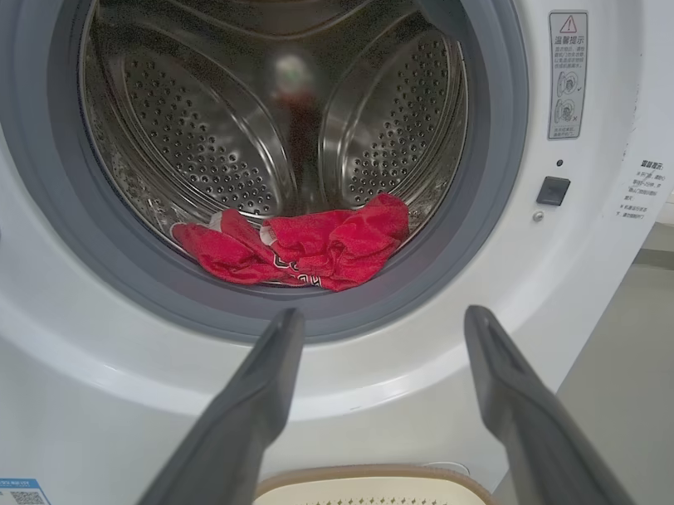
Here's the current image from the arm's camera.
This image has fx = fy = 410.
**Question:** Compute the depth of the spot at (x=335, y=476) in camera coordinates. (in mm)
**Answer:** 434 millimetres, roughly.

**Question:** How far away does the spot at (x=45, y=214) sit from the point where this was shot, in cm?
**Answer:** Depth: 29.4 centimetres.

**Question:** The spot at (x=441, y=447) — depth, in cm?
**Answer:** The spot at (x=441, y=447) sits about 44.4 centimetres away.

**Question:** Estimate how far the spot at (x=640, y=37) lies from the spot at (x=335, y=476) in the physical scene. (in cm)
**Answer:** It's about 47.7 centimetres.

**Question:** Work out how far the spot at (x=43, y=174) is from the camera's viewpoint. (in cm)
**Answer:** 28.2 centimetres or so.

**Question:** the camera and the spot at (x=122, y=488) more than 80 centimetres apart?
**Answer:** No

